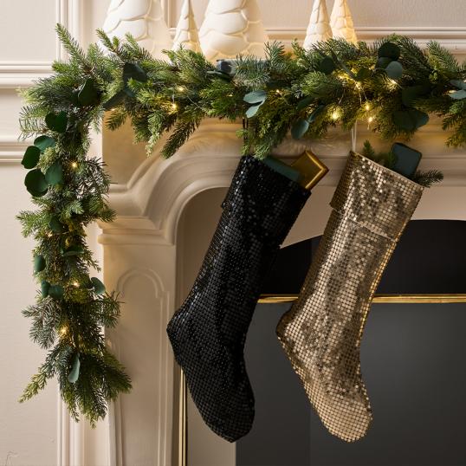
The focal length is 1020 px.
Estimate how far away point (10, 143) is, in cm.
202.6
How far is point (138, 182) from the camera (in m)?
1.832
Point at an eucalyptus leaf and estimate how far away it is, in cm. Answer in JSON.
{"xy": [413, 93], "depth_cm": 168.2}
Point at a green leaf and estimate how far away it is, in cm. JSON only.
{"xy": [410, 119], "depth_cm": 170.2}
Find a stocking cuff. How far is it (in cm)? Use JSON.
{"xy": [376, 197], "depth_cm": 173.4}
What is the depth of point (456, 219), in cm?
194.4
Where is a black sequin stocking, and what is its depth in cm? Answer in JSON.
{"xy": [232, 296], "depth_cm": 176.1}
